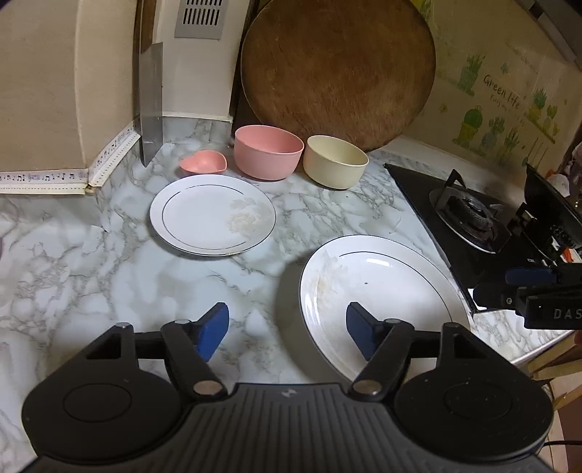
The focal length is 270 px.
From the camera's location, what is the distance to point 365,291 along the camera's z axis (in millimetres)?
294

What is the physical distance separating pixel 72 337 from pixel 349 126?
1.787 feet

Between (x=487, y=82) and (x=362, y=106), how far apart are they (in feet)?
1.561

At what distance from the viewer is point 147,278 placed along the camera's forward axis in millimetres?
248

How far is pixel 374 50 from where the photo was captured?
14.72 inches

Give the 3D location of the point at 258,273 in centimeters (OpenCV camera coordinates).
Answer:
(-3.1, 3.4, 28.8)

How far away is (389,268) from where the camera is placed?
1.029ft

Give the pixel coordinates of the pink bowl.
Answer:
(268,151)

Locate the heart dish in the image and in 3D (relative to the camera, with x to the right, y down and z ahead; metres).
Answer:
(204, 162), at (-0.134, -0.128, 0.412)

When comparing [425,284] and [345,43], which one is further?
[345,43]

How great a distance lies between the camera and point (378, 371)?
6.6cm

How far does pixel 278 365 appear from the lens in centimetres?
21.9

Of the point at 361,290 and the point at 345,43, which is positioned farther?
the point at 345,43

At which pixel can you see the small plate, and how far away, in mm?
(213, 215), 334 mm

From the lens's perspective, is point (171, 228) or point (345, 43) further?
point (345, 43)

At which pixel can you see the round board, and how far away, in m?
(338, 69), 0.399 m

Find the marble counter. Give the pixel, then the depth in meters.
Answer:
(109, 262), 0.248 meters

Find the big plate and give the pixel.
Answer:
(393, 287)

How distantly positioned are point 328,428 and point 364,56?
0.510 meters

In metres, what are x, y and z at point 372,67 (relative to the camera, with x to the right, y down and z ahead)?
(0.154, -0.314, 0.400)

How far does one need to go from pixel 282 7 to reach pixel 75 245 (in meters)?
0.439

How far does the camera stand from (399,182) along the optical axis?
1.775ft

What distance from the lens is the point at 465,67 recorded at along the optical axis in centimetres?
49.3
